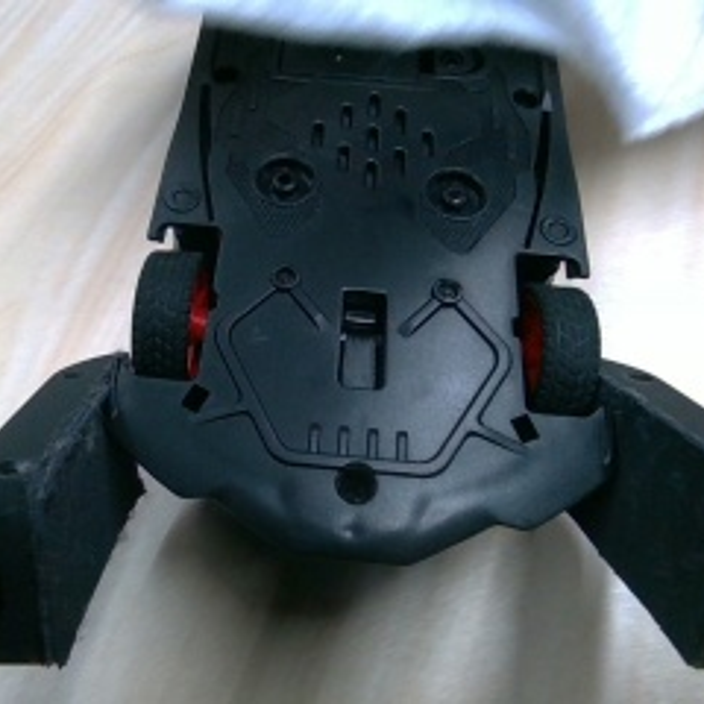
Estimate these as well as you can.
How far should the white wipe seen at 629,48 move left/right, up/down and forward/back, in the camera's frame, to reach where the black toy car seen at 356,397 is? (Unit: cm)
left by 4.8; down by 5.6; back by 2.8

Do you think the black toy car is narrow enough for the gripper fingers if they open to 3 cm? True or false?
false

